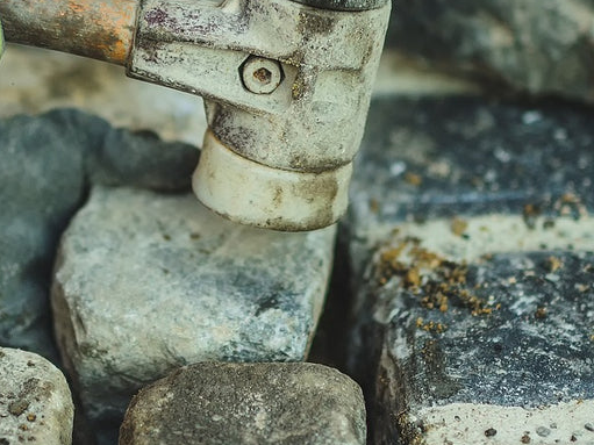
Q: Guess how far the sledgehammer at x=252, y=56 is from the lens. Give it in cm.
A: 61.8cm, roughly.
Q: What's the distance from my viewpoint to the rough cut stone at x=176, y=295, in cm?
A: Estimated at 64.3cm.
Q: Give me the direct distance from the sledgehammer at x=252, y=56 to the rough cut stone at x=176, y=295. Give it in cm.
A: About 10.2cm apart.
